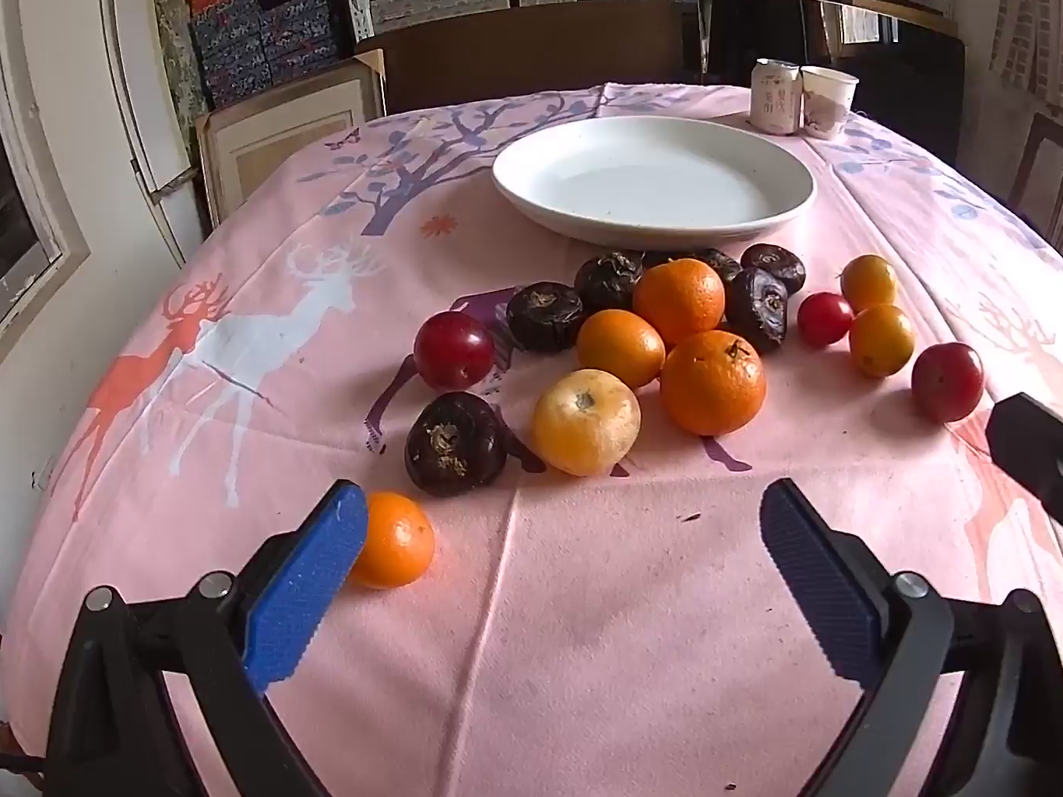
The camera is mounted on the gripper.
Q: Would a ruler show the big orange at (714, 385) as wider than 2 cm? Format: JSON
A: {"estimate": true}
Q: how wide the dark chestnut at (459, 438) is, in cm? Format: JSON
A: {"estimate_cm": 4.3}
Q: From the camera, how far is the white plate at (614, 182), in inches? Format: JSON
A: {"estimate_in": 15.3}
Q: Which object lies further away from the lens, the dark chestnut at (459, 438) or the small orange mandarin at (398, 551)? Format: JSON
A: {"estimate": "dark chestnut"}
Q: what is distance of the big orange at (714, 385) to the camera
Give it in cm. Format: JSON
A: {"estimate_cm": 18.0}
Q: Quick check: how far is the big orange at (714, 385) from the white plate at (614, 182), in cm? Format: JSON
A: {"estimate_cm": 26.2}
